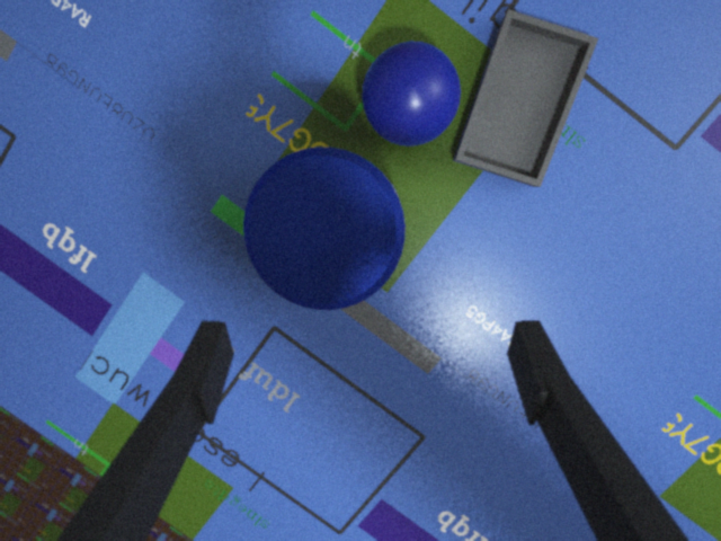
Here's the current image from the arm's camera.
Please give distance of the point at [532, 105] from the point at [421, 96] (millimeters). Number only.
89
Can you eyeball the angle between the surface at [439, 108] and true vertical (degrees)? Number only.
47
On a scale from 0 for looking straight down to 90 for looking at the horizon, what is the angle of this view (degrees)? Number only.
11
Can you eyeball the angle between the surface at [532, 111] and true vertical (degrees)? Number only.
90
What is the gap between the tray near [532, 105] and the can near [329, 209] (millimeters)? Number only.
42
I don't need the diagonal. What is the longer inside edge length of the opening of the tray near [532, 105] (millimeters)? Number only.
82
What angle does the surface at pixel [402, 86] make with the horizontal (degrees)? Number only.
10
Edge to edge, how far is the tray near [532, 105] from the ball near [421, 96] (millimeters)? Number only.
13
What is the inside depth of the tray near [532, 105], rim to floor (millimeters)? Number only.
11
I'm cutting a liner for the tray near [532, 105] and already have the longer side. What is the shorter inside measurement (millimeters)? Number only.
48
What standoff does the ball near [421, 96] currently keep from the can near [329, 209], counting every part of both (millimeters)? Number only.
18
